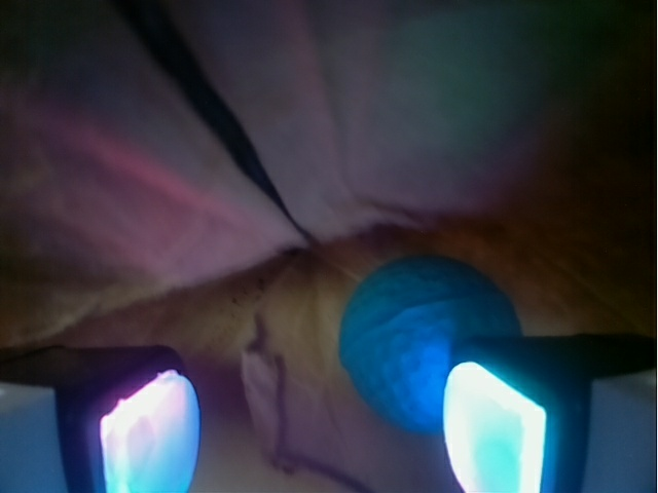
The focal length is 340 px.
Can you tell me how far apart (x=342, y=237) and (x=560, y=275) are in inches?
2.42

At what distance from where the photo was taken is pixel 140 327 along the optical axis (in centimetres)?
9.9

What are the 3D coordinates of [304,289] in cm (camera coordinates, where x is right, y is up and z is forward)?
(-0.2, -1.1, 10.2)

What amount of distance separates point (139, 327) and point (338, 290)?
0.061 meters

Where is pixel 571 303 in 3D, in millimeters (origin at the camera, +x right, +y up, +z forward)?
(71, -14, 89)

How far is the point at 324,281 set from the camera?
0.337ft

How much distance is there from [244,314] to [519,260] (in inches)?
3.15

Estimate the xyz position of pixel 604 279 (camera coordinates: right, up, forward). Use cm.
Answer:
(7.7, -0.8, 8.4)

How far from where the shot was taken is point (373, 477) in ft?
0.271

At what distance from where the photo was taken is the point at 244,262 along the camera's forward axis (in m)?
0.105

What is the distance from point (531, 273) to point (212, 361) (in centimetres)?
9.3

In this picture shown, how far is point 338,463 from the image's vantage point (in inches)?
3.31

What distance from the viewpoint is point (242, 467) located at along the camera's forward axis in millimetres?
85

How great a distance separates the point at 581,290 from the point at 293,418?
0.085 metres

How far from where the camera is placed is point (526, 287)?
0.093 m

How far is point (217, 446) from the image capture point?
0.087 meters

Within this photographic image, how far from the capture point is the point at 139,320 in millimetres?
100

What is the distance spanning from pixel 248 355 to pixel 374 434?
0.040 m
